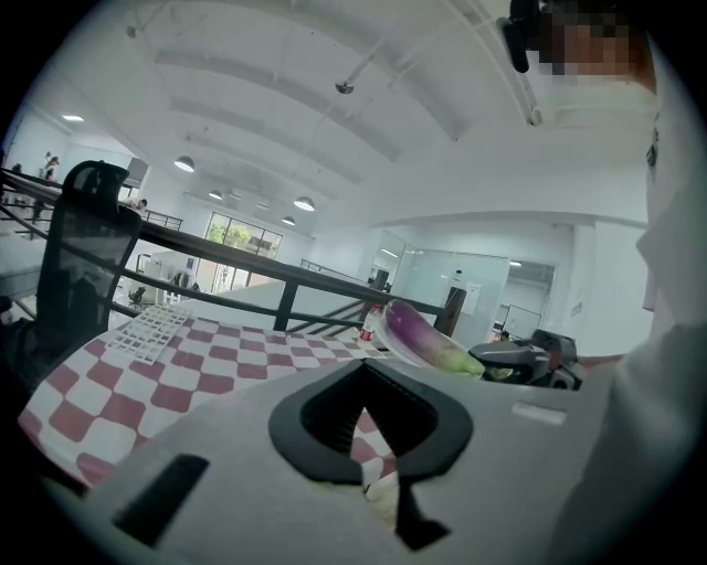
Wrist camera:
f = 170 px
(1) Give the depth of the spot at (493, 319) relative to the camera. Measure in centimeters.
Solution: The spot at (493, 319) sits about 291.6 centimeters away.
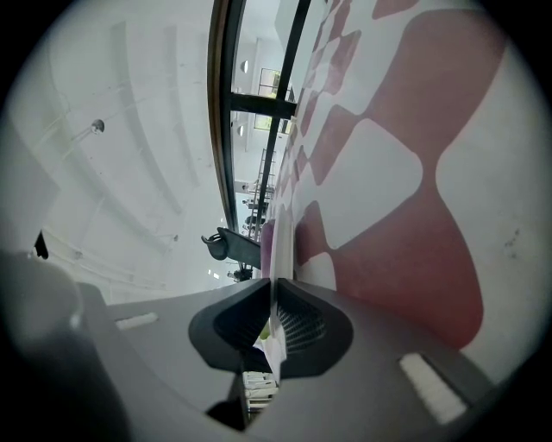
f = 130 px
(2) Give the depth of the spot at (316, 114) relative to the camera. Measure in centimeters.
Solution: The spot at (316, 114) sits about 17.5 centimeters away.
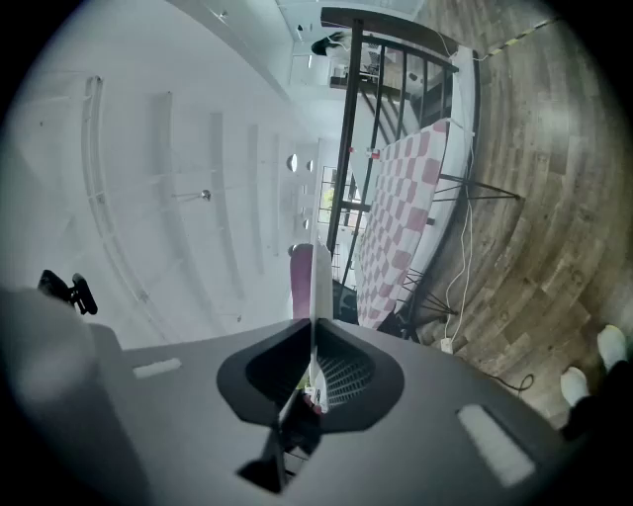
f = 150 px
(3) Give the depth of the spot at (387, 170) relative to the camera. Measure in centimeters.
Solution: The spot at (387, 170) sits about 80.6 centimeters away.
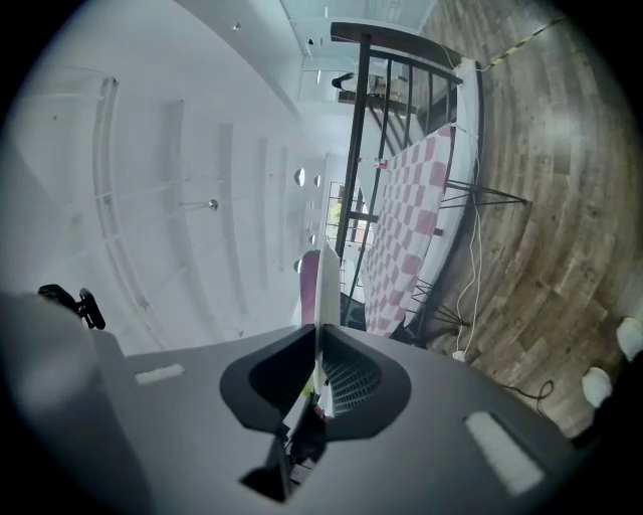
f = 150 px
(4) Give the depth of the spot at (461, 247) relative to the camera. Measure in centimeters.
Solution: The spot at (461, 247) sits about 105.4 centimeters away.
